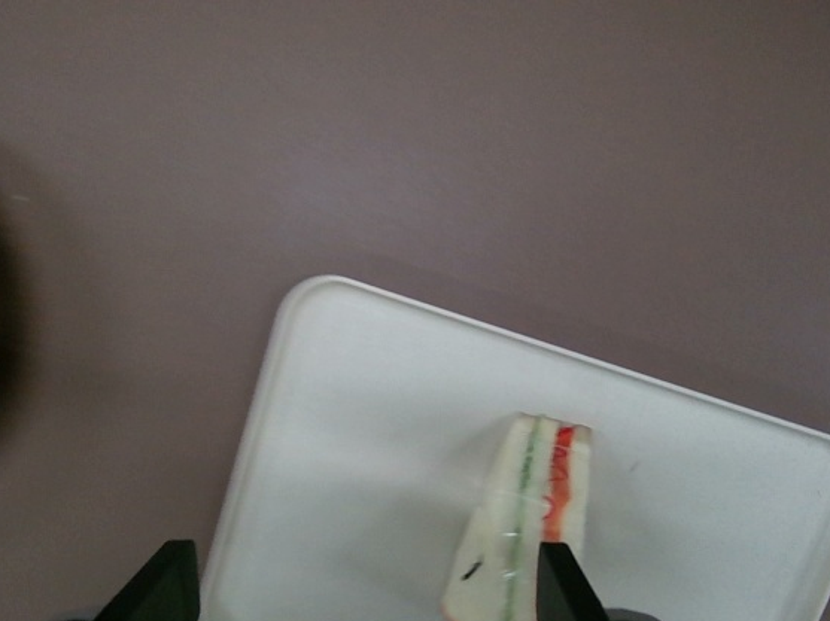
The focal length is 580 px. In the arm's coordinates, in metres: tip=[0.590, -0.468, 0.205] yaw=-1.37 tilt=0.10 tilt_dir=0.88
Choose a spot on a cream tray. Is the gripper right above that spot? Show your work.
Cream tray: at (382, 432)
Going straight down, the gripper lands at: (415, 419)
Gap right in the picture ≈ -0.021 m
Gap up in the picture ≈ -0.008 m
Picture right, in the arm's axes = (cos(yaw), sin(yaw)) = (cos(-1.37), sin(-1.37)) = (0.199, -0.980)
Picture up, in the arm's axes = (-sin(yaw), cos(yaw)) = (0.980, 0.199)
Move = gap right × picture right + gap up × picture up = -0.021 × (0.199, -0.980) + (-0.008) × (0.980, 0.199) = (-0.012, 0.019) m
New position = tip + move = (0.590, -0.468) + (-0.012, 0.019) = (0.578, -0.449) m
Distance to move = √((-0.012)² + 0.019²) = 0.022 m
Lined up (within 0.02 m)? 0.022 ≥ 0.02, so no
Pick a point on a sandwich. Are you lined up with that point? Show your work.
Sandwich: at (523, 536)
Going straight down, the gripper lands at: (415, 419)
Gap right in the picture ≈ 0.061 m
Gap up in the picture ≈ -0.052 m
Picture right, in the arm's axes = (cos(yaw), sin(yaw)) = (cos(-1.37), sin(-1.37)) = (0.199, -0.980)
Picture up, in the arm's axes = (-sin(yaw), cos(yaw)) = (0.980, 0.199)
Move = gap right × picture right + gap up × picture up = 0.061 × (0.199, -0.980) + (-0.052) × (0.980, 0.199) = (-0.039, -0.070) m
New position = tip + move = (0.590, -0.468) + (-0.039, -0.070) = (0.551, -0.538) m
Distance to move = √((-0.039)² + (-0.070)²) = 0.080 m
Lined up (within 0.02 m)? 0.080 ≥ 0.02, so no
